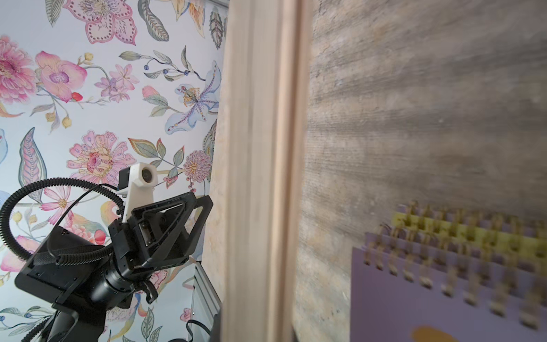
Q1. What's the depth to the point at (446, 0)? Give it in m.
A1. 0.200

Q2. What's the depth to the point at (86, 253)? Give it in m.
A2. 0.252

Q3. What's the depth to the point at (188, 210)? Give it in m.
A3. 0.253

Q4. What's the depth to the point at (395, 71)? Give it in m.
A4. 0.228

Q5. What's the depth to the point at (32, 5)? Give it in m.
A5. 0.446

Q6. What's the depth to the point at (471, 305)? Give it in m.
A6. 0.116

